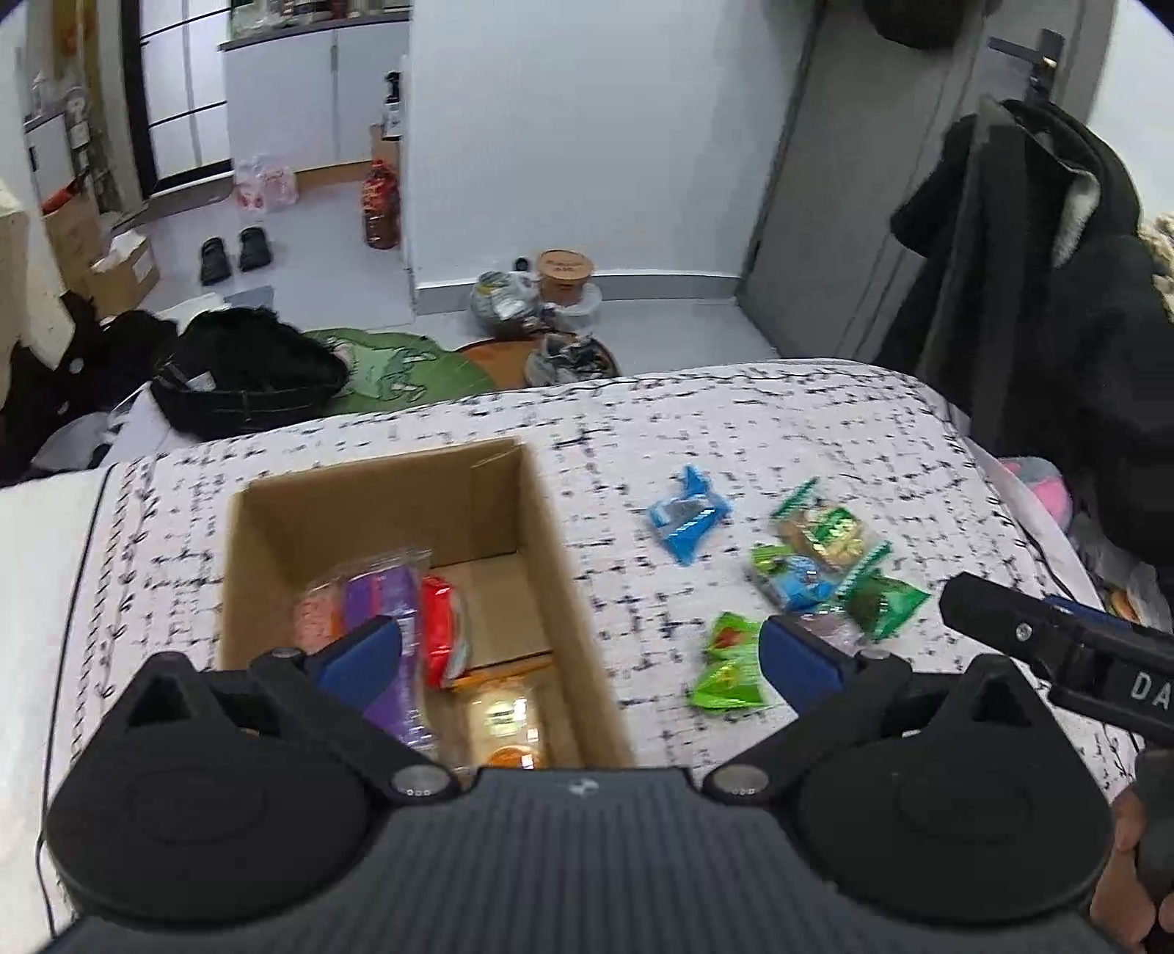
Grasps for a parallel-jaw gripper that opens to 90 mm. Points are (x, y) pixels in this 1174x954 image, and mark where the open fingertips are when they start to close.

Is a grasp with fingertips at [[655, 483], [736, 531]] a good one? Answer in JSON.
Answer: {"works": true}

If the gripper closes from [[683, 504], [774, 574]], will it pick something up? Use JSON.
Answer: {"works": false, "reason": "blocked"}

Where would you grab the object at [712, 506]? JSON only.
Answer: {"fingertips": [[655, 550], [718, 484]]}

